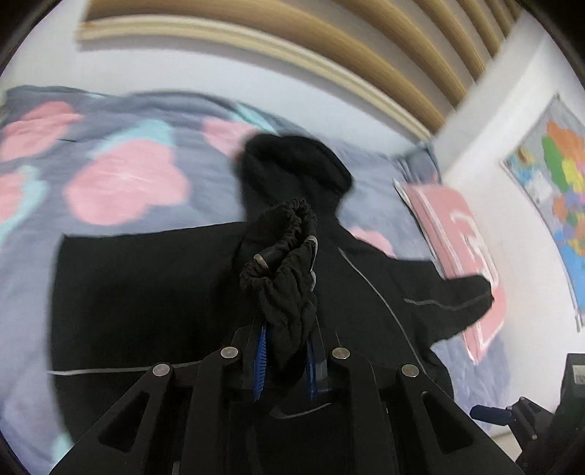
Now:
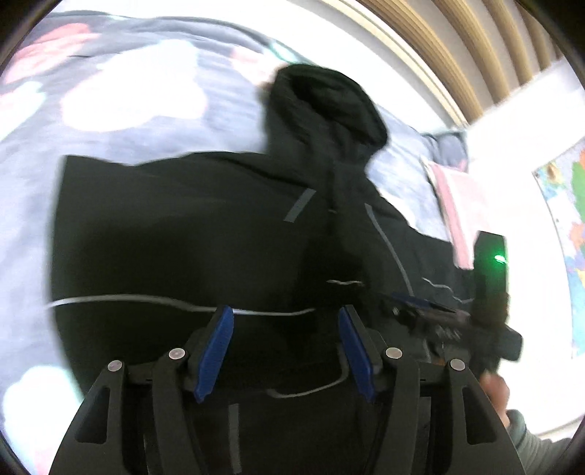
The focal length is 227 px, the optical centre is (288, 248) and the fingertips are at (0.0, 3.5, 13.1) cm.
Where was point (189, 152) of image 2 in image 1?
[176, 229]
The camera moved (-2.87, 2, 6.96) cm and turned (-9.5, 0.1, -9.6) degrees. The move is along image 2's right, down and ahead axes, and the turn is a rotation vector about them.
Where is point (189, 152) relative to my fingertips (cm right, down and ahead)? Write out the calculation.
Match in image 1: (176, 229)
Lens distortion: too large to triangulate
Depth ≈ 23.9 cm
Right of the camera ≈ -12.0 cm
Down from the camera ≈ -11.6 cm
Offset = (right, down, depth) - fingertips = (-12.0, -11.6, 23.9) - (0.0, 3.5, 13.1) = (-12.0, -15.1, 10.8) cm
Would the fingertips close on that exact spot? no
